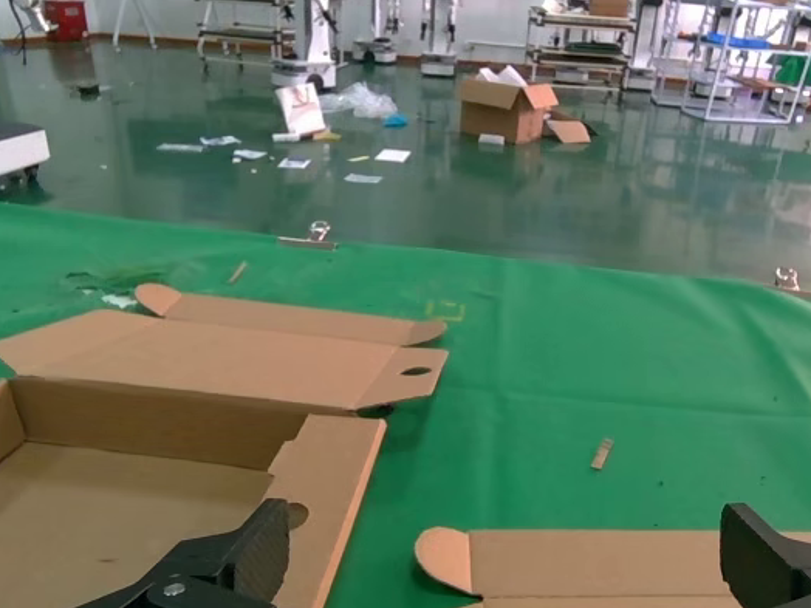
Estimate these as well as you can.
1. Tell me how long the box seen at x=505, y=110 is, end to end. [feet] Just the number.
1.9
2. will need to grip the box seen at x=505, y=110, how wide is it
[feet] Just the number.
1.1
